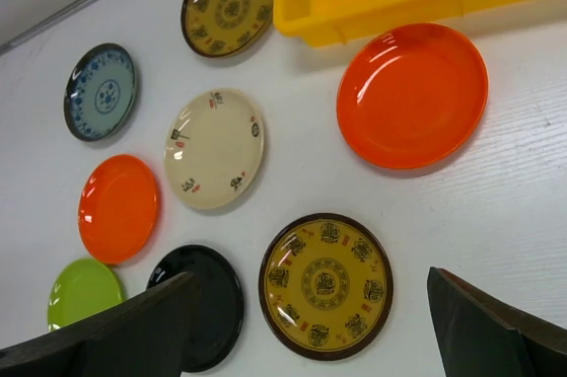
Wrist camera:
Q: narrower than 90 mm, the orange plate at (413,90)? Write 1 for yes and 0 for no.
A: 0
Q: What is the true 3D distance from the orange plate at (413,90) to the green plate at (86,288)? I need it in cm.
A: 50.9
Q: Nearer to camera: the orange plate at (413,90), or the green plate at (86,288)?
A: orange plate
